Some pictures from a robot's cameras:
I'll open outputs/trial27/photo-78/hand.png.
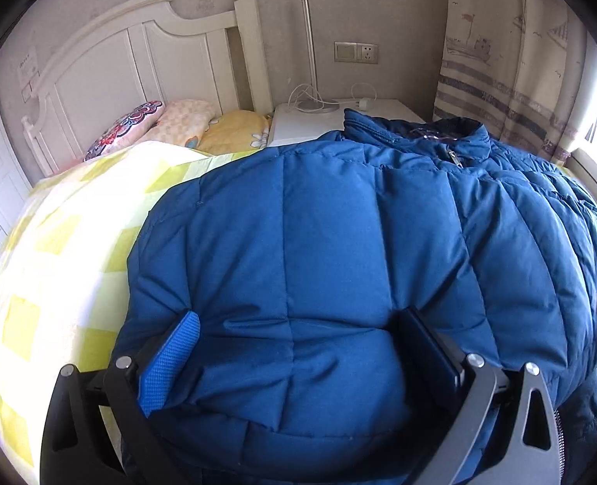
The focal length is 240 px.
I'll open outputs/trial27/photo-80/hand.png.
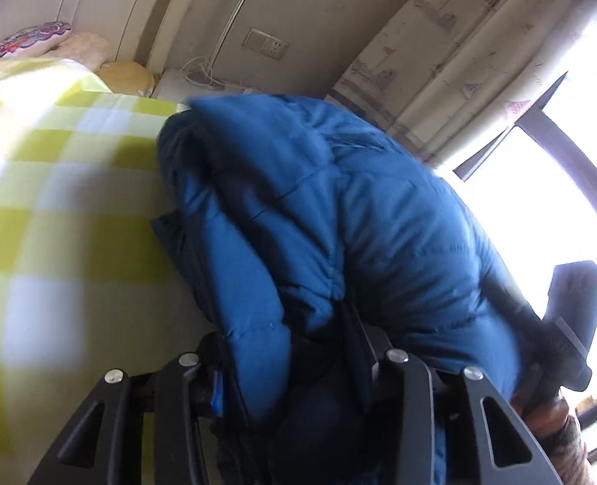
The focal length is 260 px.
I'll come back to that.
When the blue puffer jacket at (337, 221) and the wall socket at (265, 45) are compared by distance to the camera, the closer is the blue puffer jacket.
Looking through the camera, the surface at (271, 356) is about 83 millimetres away.
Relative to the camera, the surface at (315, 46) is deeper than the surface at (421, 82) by 199 millimetres.
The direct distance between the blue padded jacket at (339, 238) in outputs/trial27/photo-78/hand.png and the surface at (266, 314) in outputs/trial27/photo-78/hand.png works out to 47 millimetres.
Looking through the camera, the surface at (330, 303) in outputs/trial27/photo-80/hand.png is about 102 millimetres away.
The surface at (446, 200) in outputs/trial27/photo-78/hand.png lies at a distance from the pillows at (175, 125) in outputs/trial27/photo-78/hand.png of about 768 millimetres.
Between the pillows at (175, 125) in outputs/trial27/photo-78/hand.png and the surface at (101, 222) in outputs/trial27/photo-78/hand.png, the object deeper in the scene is the pillows at (175, 125) in outputs/trial27/photo-78/hand.png.
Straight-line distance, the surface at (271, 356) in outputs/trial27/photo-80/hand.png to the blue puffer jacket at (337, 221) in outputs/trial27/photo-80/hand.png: 60 millimetres.
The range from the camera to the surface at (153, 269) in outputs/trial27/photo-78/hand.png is 109 millimetres.
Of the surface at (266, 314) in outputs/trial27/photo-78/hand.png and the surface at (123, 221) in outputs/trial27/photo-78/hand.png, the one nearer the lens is the surface at (266, 314) in outputs/trial27/photo-78/hand.png.
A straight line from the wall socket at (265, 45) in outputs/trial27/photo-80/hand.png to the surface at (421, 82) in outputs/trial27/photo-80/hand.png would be 593 millimetres long.
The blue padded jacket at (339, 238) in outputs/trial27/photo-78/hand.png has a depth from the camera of 110 millimetres.
